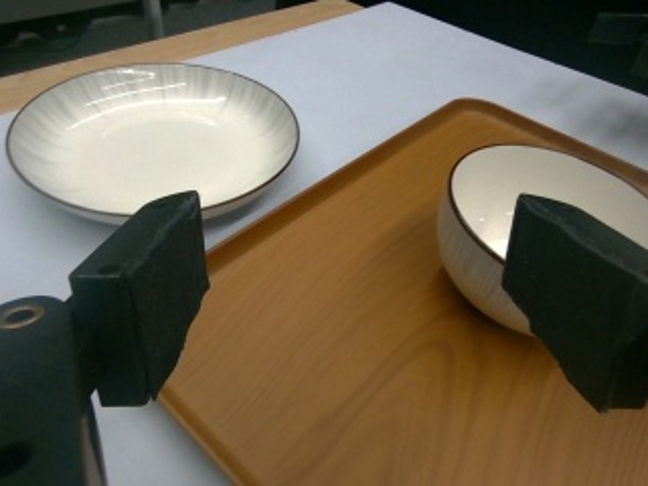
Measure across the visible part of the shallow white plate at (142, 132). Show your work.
Real size ≈ 17.5 cm
Opposite edges: (7, 149), (298, 135)
Size in pixels = √((298 − 7)² + (149 − 135)²) = 291 px
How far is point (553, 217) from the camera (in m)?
0.096
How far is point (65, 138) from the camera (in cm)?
29.9
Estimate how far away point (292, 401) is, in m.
0.198
